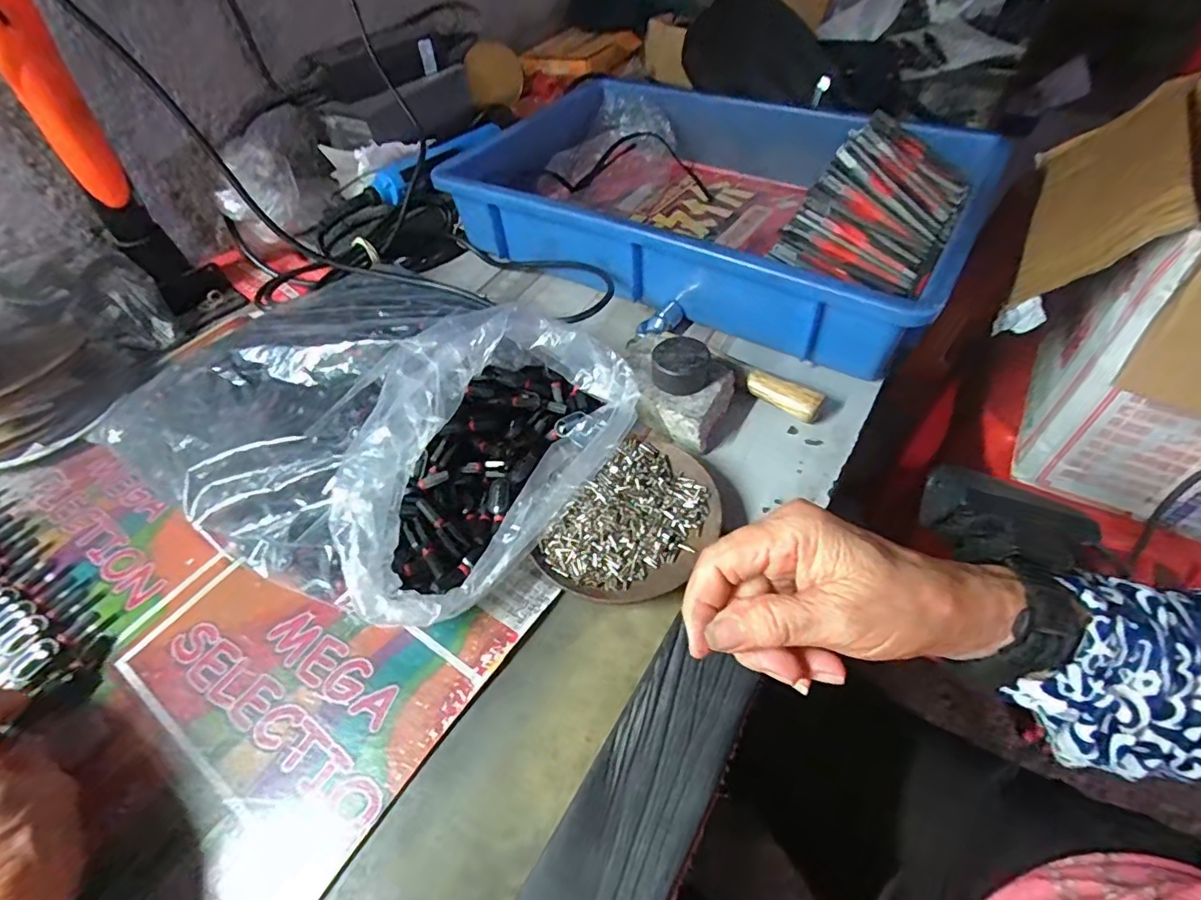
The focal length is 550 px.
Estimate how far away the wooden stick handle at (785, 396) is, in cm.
38.8
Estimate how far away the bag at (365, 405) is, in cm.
36.6
